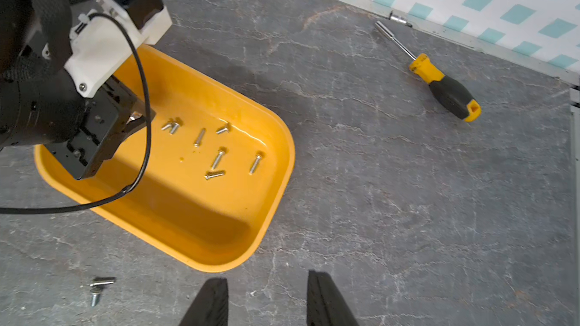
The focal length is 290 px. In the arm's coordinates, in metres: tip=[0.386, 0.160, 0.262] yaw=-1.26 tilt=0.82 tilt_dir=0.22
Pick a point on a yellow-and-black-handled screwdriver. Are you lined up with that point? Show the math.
Yellow-and-black-handled screwdriver: at (449, 91)
Spot straight below the gripper: (248, 263)
Gap right in the image: about 0.269 m
Gap up in the image: about 0.206 m
Image right, in the arm's axes = (cos(yaw), sin(yaw)) = (cos(-1.26), sin(-1.26)) = (0.306, -0.952)
Image up, in the arm's axes = (-sin(yaw), cos(yaw)) = (0.952, 0.306)
Move = gap right * image right + gap up * image up = 0.269 * (0.306, -0.952) + 0.206 * (0.952, 0.306) = (0.278, -0.193) m
Goal = tip + move = (0.386, 0.160) + (0.278, -0.193) = (0.664, -0.033) m
Distance to move = sqrt(0.278^2 + (-0.193)^2) = 0.338 m
Lined up (within 0.02 m)? 0.338 >= 0.02, so no
